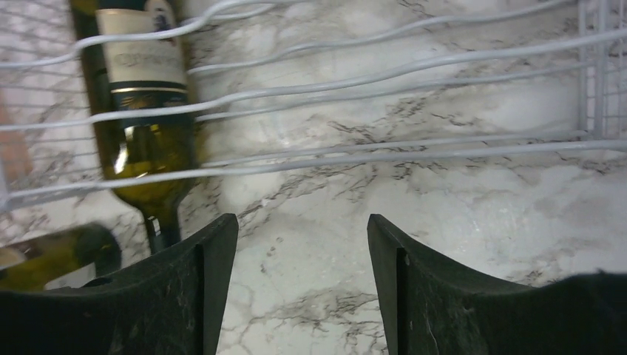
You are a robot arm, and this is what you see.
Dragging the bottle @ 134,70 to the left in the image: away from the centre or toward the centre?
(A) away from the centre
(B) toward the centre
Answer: A
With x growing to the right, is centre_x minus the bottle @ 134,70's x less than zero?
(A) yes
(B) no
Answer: B
